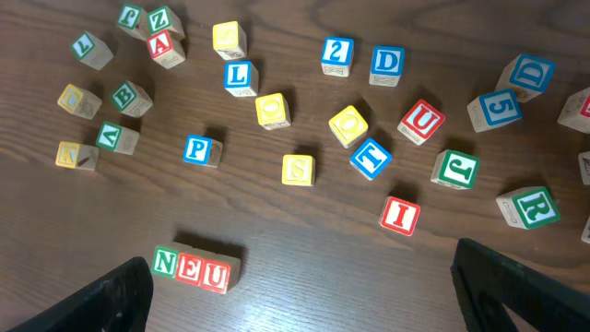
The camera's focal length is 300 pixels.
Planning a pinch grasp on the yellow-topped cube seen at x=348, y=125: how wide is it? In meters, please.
0.032 m

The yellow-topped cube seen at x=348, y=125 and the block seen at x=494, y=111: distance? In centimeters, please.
13.2 cm

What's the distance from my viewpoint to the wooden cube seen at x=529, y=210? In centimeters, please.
25.8 cm

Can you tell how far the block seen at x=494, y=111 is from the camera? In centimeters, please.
27.2 cm

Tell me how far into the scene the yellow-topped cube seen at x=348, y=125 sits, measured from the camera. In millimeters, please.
299 mm

